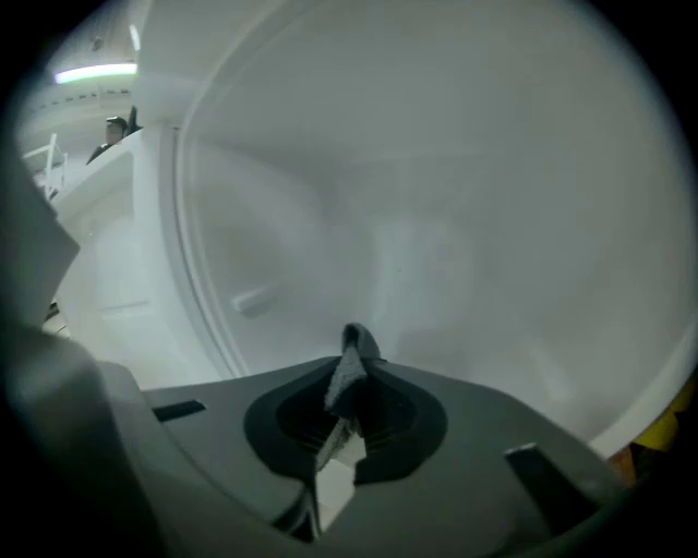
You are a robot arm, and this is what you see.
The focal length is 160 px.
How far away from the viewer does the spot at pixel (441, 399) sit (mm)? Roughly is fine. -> The depth is 51 millimeters.
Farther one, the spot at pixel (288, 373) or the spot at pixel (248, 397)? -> Looks like the spot at pixel (288, 373).
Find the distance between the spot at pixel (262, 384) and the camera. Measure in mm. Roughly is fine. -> It's roughly 62 millimeters from the lens.
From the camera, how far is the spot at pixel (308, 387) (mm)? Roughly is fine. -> Maybe 68 millimeters.
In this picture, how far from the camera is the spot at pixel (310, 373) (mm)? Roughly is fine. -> The depth is 77 millimeters.
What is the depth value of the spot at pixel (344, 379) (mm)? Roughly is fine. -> Approximately 83 millimeters.
